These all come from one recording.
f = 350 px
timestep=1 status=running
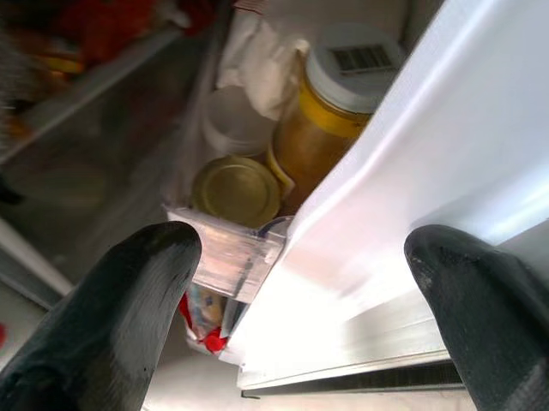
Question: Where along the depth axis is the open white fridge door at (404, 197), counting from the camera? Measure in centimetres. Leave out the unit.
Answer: 9.0

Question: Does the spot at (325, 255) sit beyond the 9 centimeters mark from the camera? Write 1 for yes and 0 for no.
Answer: 1

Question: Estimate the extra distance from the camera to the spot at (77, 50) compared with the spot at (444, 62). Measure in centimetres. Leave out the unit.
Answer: 35.9

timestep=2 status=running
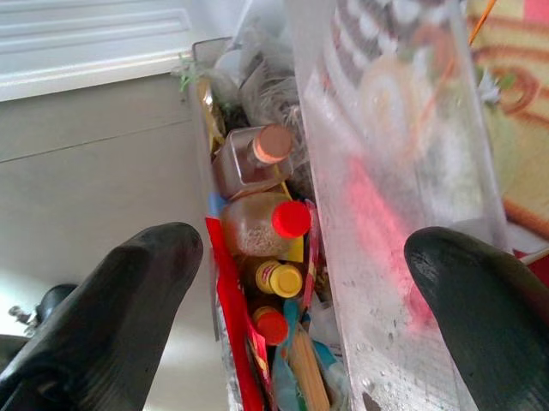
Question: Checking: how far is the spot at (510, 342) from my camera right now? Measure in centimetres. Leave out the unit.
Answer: 6.3

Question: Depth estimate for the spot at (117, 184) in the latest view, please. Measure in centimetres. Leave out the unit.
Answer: 62.4

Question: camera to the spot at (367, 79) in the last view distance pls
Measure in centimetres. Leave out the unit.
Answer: 13.7

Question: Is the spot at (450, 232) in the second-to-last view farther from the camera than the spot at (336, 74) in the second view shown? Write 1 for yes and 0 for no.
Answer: 0

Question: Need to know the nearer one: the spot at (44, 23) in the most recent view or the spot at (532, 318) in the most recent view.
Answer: spot at (532, 318) in the most recent view

